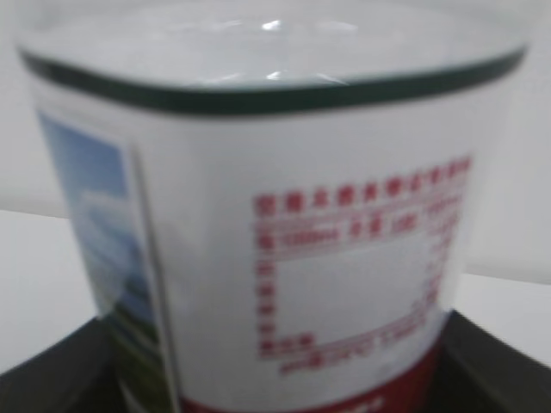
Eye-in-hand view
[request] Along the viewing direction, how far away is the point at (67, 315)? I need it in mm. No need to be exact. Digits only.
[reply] 267
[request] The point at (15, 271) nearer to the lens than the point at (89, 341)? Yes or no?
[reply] No
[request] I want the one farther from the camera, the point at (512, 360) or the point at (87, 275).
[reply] point at (87, 275)
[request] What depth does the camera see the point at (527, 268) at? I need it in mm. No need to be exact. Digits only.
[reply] 348
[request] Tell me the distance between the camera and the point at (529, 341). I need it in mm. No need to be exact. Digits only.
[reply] 279
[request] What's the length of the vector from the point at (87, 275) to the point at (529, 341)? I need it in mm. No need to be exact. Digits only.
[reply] 300
